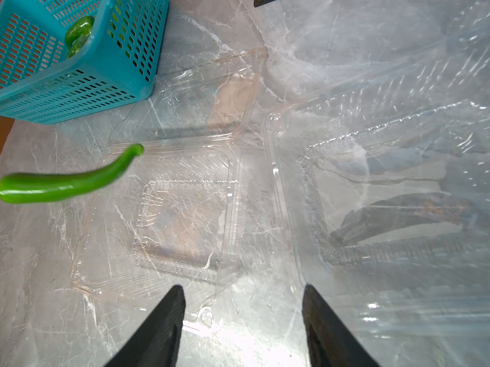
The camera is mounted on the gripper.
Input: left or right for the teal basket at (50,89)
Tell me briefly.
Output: Easy: left.
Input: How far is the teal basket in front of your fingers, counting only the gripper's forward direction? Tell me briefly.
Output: Approx. 22.3 cm.
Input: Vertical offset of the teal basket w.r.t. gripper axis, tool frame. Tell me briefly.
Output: That's 6.6 cm up, gripper frame.
